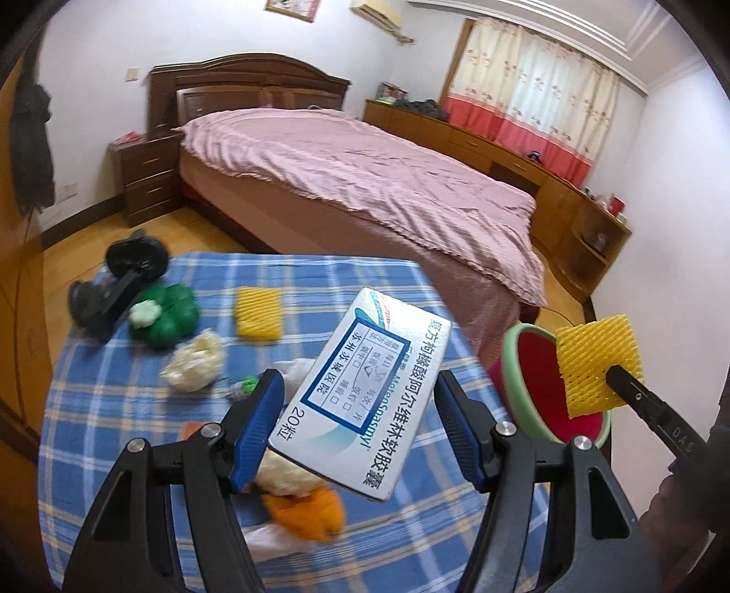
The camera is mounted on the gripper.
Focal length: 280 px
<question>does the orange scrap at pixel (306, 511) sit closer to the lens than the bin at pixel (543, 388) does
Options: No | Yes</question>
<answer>Yes</answer>
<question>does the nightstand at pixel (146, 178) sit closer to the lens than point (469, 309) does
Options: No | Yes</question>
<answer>No</answer>
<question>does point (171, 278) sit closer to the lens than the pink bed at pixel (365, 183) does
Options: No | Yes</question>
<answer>Yes</answer>
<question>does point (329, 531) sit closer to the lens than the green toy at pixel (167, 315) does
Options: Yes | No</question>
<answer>Yes</answer>
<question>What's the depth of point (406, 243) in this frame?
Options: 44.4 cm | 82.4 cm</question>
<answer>82.4 cm</answer>
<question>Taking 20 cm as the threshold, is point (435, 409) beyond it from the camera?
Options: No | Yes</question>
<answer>Yes</answer>
